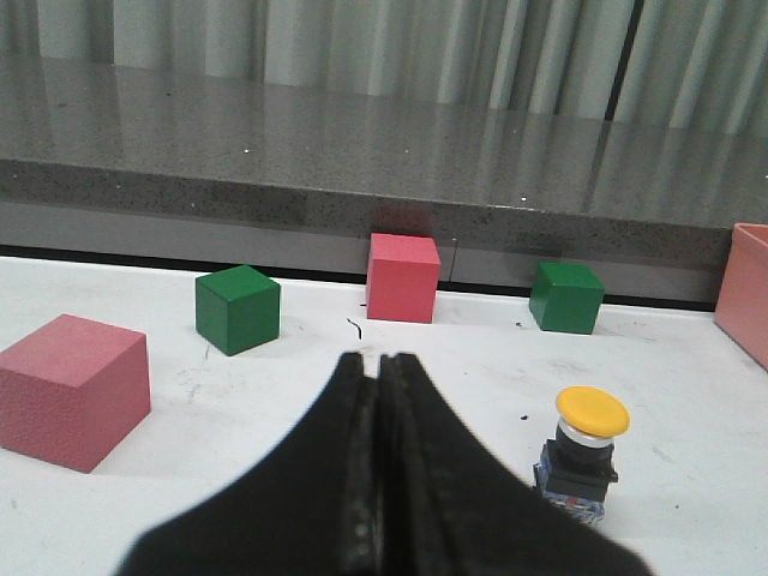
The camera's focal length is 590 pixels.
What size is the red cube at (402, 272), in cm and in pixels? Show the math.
Real size: about 7.9 cm
Opposite edges: (399, 319), (406, 236)
Size in the image = sqrt((406 - 399)^2 + (319 - 236)^2) = 83 px
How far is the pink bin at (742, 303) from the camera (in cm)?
54.7
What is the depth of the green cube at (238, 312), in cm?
47.9
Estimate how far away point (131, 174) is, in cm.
54.0
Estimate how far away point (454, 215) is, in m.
0.564
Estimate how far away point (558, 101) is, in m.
1.197
